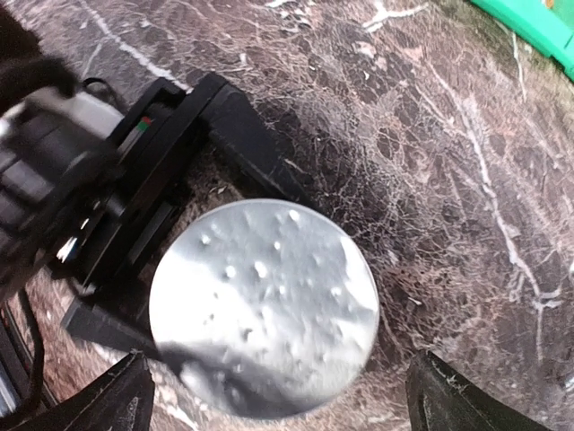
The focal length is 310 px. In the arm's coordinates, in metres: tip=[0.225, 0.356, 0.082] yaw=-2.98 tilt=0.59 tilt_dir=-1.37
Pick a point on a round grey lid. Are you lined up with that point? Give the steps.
Round grey lid: at (264, 301)
Where the gripper would land: (279, 369)
Gap right in the image: about -0.005 m
Gap up in the image: about 0.024 m
Image right, in the arm's axes = (cos(yaw), sin(yaw)) = (cos(-2.98), sin(-2.98)) = (-0.987, -0.161)
Image up, in the arm's axes = (-sin(yaw), cos(yaw)) = (0.161, -0.987)
Move = gap right * image right + gap up * image up = -0.005 * (-0.987, -0.161) + 0.024 * (0.161, -0.987) = (0.009, -0.023) m
Target = tip + move = (0.225, 0.356) + (0.009, -0.023) = (0.234, 0.333) m
Length of the move = sqrt(0.009^2 + (-0.023)^2) = 0.025 m
Lined up (within 0.02 m)? 0.025 >= 0.02, so no
